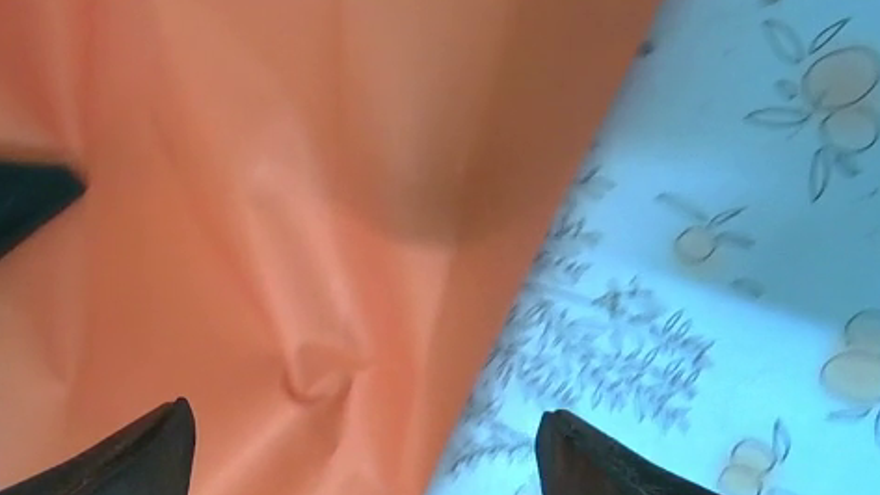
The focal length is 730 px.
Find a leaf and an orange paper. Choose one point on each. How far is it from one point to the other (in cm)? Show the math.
Leaf: pixel (784, 40), depth ≈ 14.5 cm
Orange paper: pixel (324, 99), depth ≈ 20.9 cm
Gap in the image plane ≈ 9.6 cm
Depth gap = 20.9 - 14.5 = 6.4 cm
Straight-line distance = sqrt(gap in the image plane^2 + depth gap^2) = sqrt(9.6^2 + 6.4^2) = 11.5 cm
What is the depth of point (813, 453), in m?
0.16
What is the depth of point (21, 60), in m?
0.27
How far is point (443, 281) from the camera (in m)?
0.20
